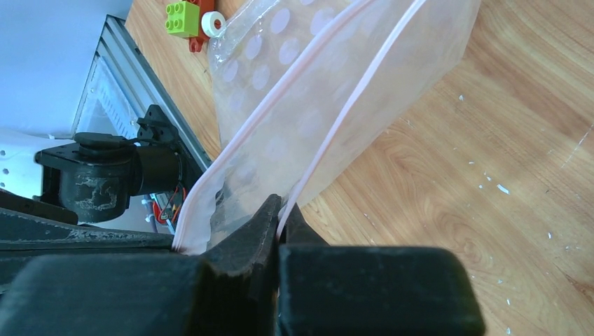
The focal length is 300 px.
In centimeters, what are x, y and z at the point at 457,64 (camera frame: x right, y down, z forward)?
(11.7, -7.4, 21.4)

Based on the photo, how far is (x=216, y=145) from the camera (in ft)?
1.22

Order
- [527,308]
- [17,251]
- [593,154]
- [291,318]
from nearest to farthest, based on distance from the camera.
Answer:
1. [291,318]
2. [17,251]
3. [593,154]
4. [527,308]

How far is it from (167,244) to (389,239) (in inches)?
7.41

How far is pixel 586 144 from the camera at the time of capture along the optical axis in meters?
0.18

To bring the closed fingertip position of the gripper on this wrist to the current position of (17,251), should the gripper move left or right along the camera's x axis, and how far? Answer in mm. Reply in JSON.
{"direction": "left", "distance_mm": 92}

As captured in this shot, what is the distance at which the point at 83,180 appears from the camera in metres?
0.29

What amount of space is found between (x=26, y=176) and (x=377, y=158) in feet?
1.11

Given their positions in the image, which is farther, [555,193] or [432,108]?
[432,108]

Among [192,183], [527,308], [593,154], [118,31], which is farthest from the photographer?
[118,31]

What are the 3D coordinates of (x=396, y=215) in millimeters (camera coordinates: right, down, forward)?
(85, 41, 249)

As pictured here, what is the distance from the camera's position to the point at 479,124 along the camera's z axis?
210 millimetres

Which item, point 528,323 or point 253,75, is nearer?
point 528,323

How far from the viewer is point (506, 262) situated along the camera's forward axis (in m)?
0.21

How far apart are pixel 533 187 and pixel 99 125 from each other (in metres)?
0.64

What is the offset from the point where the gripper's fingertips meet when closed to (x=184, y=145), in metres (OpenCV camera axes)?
(-0.140, -0.046, 0.252)

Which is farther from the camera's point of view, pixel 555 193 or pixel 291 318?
pixel 555 193

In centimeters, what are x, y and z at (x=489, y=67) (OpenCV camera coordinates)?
(13.5, -6.8, 20.4)

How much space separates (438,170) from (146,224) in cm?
42.6

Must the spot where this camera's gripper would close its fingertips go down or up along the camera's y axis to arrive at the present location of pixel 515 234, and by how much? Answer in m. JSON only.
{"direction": "down", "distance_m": 0.029}

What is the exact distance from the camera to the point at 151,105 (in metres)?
0.43

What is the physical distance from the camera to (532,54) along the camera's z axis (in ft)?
0.63

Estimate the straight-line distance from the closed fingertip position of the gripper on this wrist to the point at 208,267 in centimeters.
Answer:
11.0

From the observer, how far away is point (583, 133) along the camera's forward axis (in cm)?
18.0

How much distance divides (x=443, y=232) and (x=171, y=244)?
19.7cm

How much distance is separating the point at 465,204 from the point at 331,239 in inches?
4.73

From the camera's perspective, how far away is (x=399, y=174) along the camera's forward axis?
0.24 m
